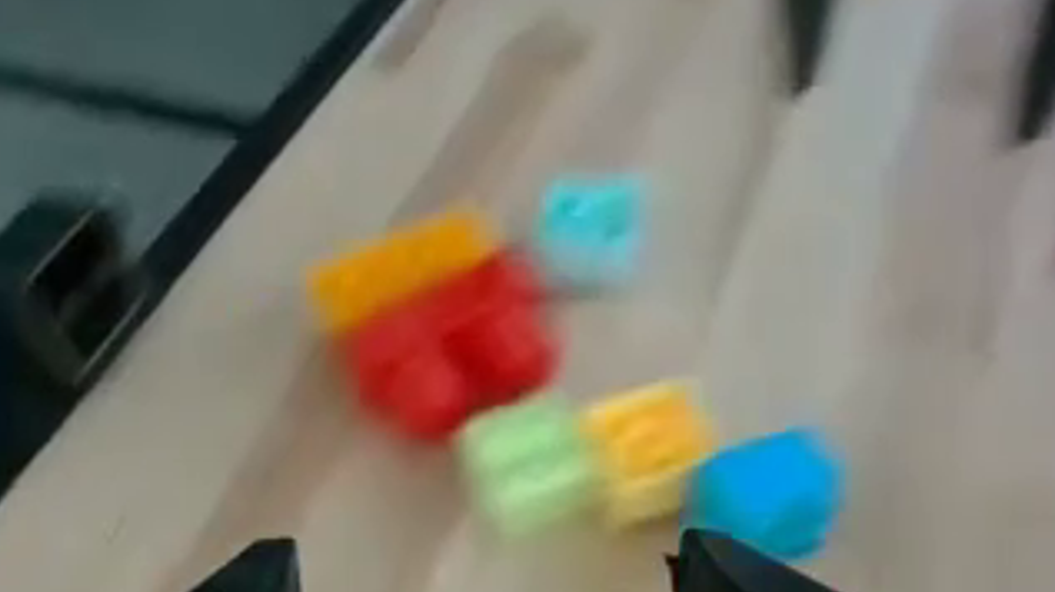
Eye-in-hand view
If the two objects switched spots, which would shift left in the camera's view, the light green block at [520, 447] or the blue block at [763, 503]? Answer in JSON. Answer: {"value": "the blue block"}
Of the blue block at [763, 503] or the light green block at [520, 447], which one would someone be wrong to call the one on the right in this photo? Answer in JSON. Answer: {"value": "the light green block"}
